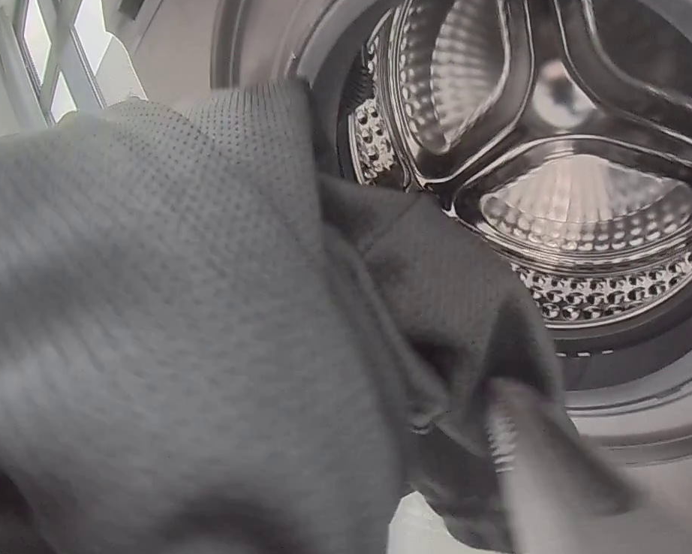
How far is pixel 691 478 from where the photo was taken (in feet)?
0.761

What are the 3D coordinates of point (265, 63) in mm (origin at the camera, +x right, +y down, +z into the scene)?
(-60, -144, 243)

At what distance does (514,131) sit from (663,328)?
0.306 metres

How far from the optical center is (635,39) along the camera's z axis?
0.285 metres

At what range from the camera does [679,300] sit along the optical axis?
21.9cm

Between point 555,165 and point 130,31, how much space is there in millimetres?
508

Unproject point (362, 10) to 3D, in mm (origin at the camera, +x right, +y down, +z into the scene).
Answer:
(5, -136, 171)

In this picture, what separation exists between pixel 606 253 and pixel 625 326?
0.232 metres

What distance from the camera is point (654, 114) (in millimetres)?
317

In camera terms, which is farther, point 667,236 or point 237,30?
point 667,236

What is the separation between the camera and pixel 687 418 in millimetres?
207

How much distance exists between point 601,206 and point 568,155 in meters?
0.084

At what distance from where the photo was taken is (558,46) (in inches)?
12.97

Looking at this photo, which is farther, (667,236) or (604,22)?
(667,236)

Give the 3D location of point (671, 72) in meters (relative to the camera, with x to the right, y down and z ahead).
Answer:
(0.343, -0.199, 0.282)

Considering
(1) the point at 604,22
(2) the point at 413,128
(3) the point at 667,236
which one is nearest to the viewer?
(1) the point at 604,22

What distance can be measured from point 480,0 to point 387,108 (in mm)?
209

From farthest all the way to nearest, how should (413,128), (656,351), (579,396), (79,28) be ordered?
(79,28) > (413,128) > (579,396) > (656,351)

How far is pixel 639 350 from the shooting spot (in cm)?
23.2

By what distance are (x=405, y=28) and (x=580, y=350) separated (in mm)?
451

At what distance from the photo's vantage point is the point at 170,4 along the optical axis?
0.832ft

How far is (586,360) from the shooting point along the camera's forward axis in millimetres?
273

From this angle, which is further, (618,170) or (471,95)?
(471,95)
